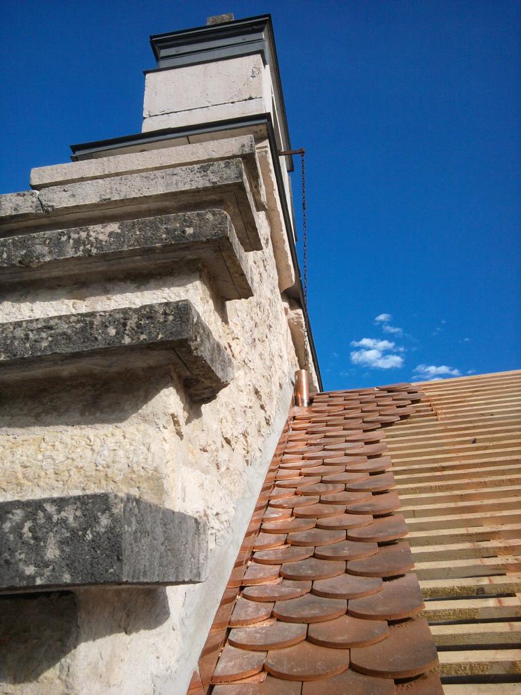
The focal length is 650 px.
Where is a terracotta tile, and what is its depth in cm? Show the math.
Pixel: (399, 653)
Opposite edges: (353, 668), (433, 641)
Size in the image = √((433 - 353)² + (668 - 641)²) = 84 px
True size ≈ 19.3 cm
Depth = focal length × true size / size in the image = 650 × 19.3 / 84 = 149.3 cm
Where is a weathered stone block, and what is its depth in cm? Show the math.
Pixel: (155, 162)
Opposite edges: (30, 170), (256, 155)
Size in the image = √((256 - 30)² + (170 - 155)²) = 226 px
True size ≈ 70.8 cm
Depth = focal length × true size / size in the image = 650 × 70.8 / 226 = 203.6 cm
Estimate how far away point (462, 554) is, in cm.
185.5
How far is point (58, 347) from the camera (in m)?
1.431
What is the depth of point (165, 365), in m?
1.480
